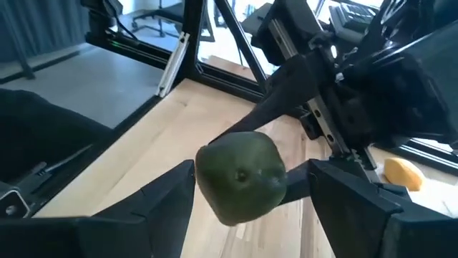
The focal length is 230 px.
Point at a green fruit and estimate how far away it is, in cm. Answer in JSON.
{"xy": [240, 173], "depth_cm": 10.6}
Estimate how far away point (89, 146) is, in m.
0.345
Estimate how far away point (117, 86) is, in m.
1.657
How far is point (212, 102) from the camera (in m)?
0.519
